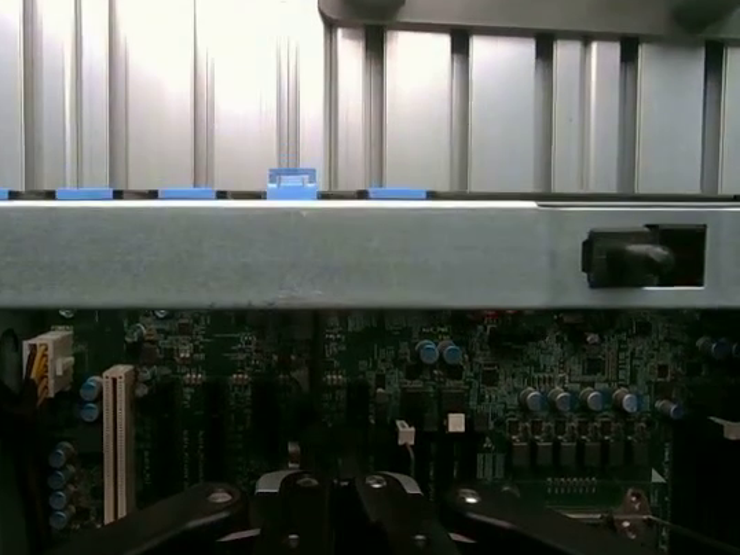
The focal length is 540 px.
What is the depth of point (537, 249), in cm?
8.4
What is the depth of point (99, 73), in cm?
24.6
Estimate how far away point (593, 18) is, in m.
0.243
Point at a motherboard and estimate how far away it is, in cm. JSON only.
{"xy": [555, 405], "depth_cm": 22.9}
